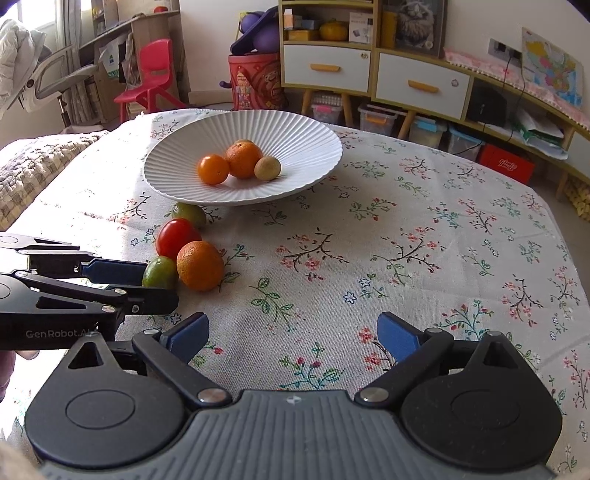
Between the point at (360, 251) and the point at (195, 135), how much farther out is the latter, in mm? ~88mm.
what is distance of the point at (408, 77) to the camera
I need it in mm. ~824mm.
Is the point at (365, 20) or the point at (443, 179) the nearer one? The point at (443, 179).
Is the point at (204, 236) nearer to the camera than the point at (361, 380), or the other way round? The point at (361, 380).
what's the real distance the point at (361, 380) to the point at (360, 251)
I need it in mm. ~107mm.
